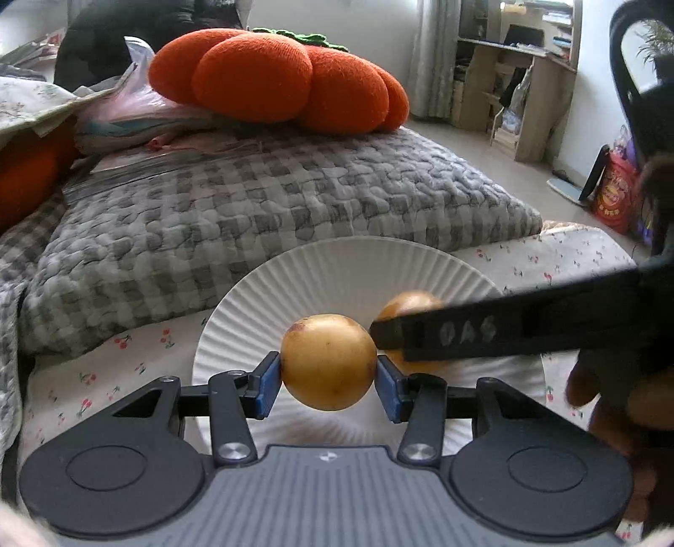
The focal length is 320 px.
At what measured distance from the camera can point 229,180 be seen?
0.272 meters

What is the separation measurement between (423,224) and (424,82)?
6.784 feet

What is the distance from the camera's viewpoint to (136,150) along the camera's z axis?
0.334 meters

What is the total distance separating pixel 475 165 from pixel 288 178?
59.62 inches

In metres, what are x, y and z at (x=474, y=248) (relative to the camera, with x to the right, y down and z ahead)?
(0.153, -0.041, 0.301)

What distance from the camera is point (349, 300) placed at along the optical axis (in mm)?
231

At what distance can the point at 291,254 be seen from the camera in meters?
0.234

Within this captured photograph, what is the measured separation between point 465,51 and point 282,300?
94.66 inches

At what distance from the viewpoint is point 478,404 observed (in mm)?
84

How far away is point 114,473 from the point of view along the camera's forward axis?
0.149 ft

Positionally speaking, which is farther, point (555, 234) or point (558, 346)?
point (555, 234)

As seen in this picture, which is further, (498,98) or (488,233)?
(498,98)

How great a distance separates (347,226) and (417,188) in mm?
87

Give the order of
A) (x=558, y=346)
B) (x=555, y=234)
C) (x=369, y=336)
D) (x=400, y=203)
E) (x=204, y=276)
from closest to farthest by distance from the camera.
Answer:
(x=558, y=346) → (x=369, y=336) → (x=204, y=276) → (x=400, y=203) → (x=555, y=234)

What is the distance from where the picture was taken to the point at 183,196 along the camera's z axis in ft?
0.821

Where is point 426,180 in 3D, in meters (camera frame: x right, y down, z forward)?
(0.100, -0.108, 0.293)

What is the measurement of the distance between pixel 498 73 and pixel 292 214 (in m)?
2.386

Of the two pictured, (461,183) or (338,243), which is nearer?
(338,243)

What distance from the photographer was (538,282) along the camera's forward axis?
28.1 cm

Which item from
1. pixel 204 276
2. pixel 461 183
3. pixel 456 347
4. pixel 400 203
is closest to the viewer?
pixel 456 347

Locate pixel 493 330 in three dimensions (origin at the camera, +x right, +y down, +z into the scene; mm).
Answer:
(47, 12, 79)

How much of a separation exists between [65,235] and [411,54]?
2367 mm

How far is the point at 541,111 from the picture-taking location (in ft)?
4.361
